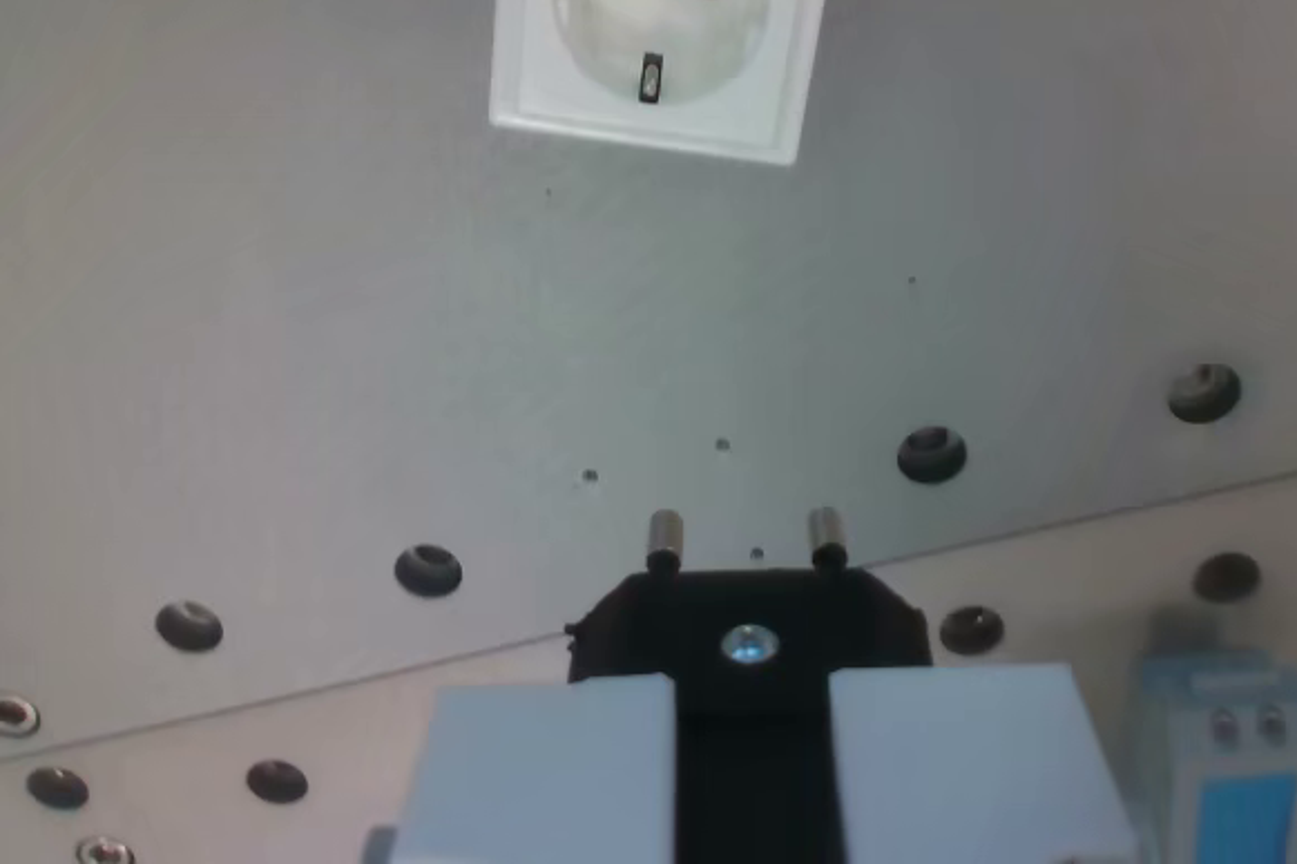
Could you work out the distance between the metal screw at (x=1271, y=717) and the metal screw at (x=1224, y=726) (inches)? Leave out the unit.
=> 0.5
